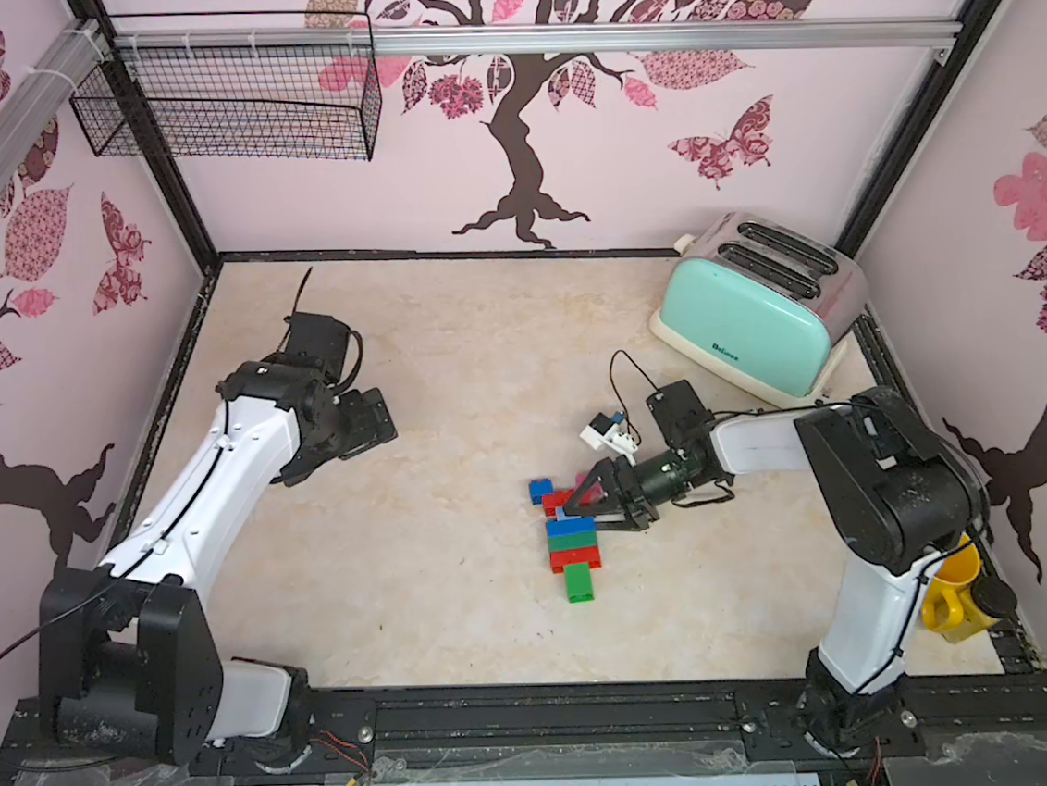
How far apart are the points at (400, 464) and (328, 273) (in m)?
0.412
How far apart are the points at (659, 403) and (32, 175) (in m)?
0.823
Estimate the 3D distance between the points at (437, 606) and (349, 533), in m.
0.159
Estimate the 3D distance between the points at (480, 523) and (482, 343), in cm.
31.5
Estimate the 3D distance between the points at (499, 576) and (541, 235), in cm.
62.1
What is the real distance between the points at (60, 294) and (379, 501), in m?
0.491
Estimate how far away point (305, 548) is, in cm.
89.4
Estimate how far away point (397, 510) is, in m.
0.932
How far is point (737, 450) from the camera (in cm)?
71.4
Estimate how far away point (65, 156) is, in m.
0.853
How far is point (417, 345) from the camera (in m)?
1.108
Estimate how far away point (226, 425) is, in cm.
54.3
